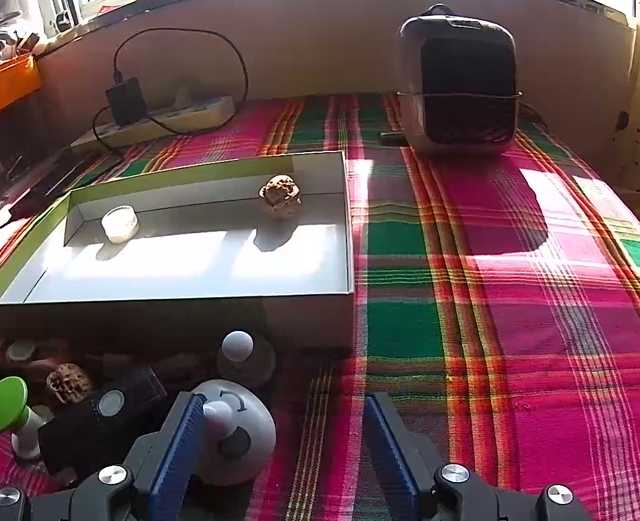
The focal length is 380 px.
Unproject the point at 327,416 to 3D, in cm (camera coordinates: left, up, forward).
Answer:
(-0.4, -6.4, 14.6)

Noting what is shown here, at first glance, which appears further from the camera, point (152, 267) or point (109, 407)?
point (152, 267)

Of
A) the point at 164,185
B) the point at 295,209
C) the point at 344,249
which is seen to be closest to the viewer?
the point at 344,249

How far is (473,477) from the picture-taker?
2.74 inches

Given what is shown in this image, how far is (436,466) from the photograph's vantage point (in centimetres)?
7.6

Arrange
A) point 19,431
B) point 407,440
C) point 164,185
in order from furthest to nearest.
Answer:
point 164,185, point 19,431, point 407,440

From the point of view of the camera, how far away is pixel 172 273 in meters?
0.226

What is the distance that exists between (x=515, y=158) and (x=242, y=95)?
0.415 metres

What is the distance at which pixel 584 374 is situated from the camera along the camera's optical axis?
14.7 cm

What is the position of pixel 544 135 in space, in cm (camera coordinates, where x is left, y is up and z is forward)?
(-29.5, 17.0, 40.5)

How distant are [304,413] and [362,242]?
122 millimetres

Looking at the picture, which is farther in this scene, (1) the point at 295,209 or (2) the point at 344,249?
(1) the point at 295,209

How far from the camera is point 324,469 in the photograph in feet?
0.419

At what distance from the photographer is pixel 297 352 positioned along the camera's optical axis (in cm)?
17.3

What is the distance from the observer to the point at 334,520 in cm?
11.1

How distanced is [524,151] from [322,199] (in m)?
0.251

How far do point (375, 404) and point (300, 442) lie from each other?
0.164 feet

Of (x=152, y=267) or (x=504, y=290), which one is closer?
(x=504, y=290)

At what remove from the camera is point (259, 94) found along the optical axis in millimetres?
552

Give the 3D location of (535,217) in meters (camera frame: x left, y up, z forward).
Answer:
(-0.166, 0.037, 0.253)

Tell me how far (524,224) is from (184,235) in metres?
0.248

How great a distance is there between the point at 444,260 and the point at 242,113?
1.312 ft

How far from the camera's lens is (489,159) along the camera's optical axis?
13.15 inches
